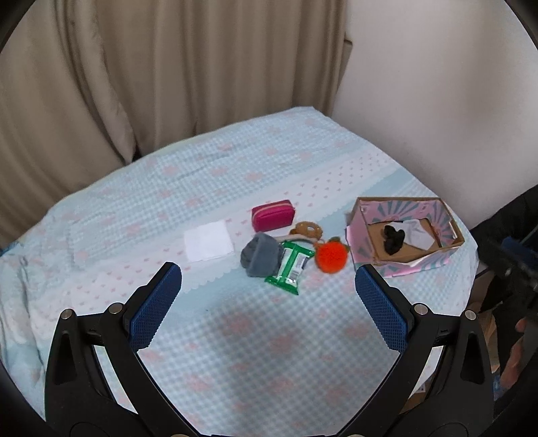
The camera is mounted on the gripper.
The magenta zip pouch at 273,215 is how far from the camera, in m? 0.489 metres
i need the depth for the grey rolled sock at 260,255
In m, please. 0.414 metres
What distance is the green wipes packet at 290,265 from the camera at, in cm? 43.3 centimetres
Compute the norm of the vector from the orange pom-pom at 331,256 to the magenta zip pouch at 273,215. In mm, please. 165 millimetres
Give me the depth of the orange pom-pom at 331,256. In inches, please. 17.2 inches
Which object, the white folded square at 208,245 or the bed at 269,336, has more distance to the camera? The white folded square
